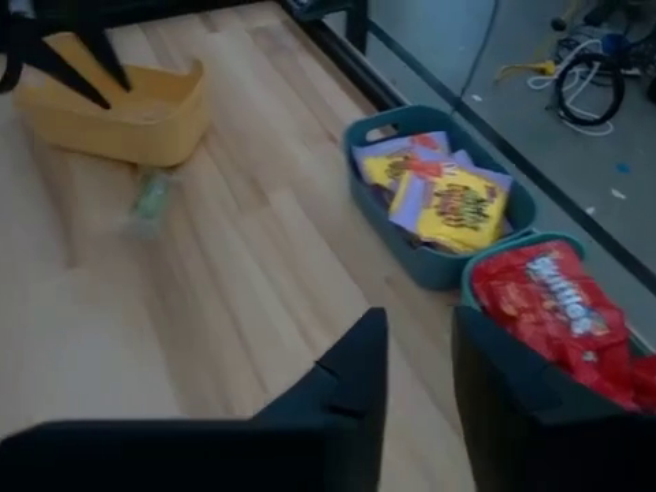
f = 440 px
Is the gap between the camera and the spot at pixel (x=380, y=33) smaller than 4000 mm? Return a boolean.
True

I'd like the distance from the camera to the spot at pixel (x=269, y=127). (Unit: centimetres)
45.2 cm.

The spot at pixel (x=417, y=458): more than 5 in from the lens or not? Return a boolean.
True

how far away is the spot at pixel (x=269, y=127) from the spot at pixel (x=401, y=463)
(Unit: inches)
13.0 in.

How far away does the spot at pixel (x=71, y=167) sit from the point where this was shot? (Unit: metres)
0.411 m.

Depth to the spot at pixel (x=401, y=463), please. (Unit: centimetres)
26.6 cm.

